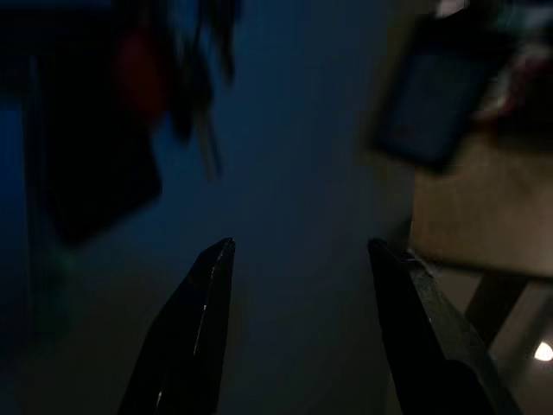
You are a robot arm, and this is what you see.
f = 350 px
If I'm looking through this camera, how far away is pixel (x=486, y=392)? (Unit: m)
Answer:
approximately 0.06 metres
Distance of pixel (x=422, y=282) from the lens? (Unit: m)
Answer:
approximately 0.08 metres
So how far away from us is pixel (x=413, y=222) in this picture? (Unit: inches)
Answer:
approximately 17 inches
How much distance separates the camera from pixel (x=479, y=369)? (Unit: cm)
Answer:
approximately 6 centimetres
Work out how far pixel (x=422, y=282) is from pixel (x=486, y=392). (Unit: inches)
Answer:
approximately 1 inch
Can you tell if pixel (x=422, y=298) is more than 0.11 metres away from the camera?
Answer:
no
